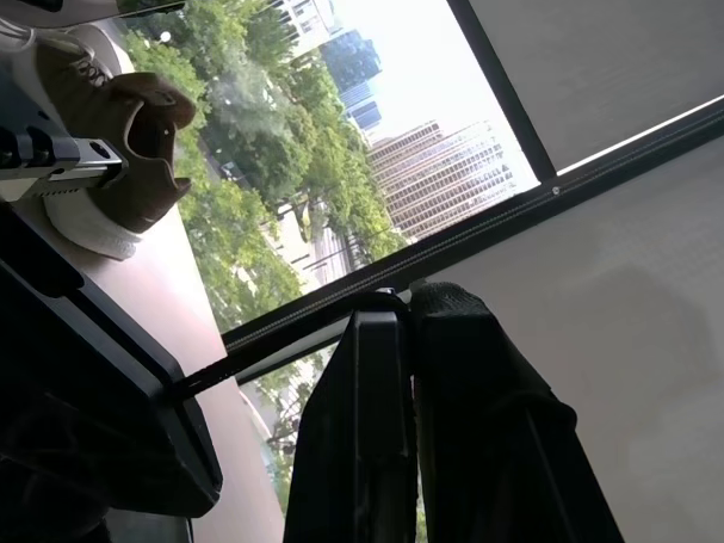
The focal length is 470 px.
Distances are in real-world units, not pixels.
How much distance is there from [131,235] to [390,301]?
1.183 feet

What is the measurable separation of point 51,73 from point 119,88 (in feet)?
0.185

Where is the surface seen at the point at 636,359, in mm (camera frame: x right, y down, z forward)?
(351, 113, 604)

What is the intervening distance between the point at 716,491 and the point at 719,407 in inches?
3.93

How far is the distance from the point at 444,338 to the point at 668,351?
654mm

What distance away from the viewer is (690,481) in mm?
578

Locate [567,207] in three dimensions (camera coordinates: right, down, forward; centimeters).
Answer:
(27.2, -8.5, 62.8)

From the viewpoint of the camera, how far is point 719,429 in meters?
0.577

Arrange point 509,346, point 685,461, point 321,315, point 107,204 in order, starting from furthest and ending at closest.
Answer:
point 685,461 → point 107,204 → point 321,315 → point 509,346

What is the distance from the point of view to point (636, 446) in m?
0.592

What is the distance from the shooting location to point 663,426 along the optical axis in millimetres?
590

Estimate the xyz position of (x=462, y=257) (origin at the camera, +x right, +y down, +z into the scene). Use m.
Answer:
(0.136, -0.019, 0.645)

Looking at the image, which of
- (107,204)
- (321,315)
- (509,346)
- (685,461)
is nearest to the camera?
(509,346)

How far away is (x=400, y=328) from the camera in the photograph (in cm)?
7.7

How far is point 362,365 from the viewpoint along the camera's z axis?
68 millimetres

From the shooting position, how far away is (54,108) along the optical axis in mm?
385

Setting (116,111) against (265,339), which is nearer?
(265,339)

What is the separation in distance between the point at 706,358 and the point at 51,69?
77.0cm

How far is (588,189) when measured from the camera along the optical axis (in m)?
0.622

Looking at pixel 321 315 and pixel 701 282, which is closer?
pixel 321 315

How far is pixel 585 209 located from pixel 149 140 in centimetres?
53.2

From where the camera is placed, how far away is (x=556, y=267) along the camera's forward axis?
0.632 meters
